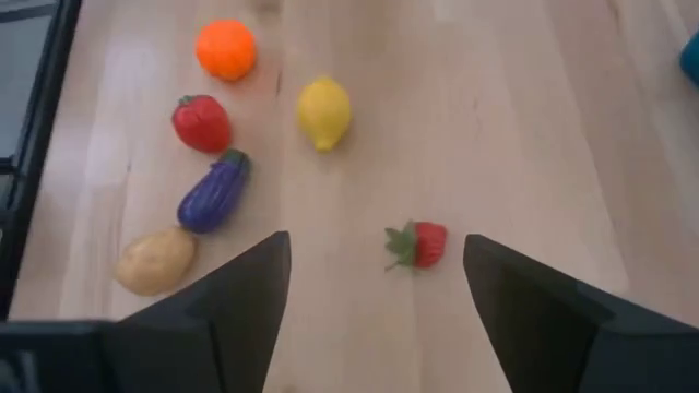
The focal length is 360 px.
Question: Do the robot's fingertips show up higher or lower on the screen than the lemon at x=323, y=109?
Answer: In the photo, the robot's fingertips appear lower than the lemon at x=323, y=109.

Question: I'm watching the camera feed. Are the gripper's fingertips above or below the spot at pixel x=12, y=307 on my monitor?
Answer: The gripper's fingertips appear above the spot at pixel x=12, y=307 in the photo.

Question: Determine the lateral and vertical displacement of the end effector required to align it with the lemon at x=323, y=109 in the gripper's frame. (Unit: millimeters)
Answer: The in-plane displacement from the gripper axis to the lemon at x=323, y=109 amounts to 29 mm to the left and 22 mm up.

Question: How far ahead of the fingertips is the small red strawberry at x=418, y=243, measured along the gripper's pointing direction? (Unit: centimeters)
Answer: 11.1 cm along the approach axis.

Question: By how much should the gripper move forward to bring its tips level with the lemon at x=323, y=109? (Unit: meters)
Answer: 0.169 m ahead.

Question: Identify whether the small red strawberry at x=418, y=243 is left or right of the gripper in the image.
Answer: For the small red strawberry at x=418, y=243, it's right.

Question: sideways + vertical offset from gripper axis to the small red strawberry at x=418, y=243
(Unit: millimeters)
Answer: It's 35 mm to the right and 57 mm down.

